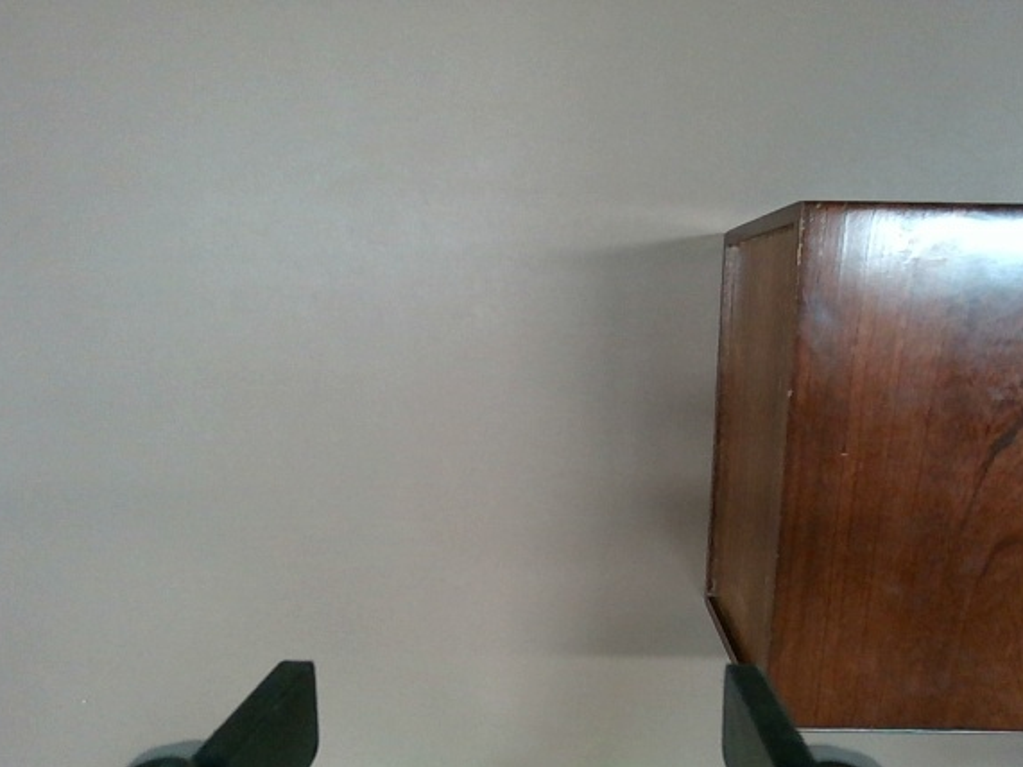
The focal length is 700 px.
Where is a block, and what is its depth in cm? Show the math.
Pixel: (921, 529)
Edge pixels: (919, 205), (919, 726)
Apparent size = 726 - 205 = 521 px
True size ≈ 33.9 cm
Distance = focal length × true size / apparent size = 700 × 33.9 / 521 = 45.5 cm
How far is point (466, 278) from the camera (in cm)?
61.9
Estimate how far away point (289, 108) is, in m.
0.593
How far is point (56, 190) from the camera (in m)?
0.607
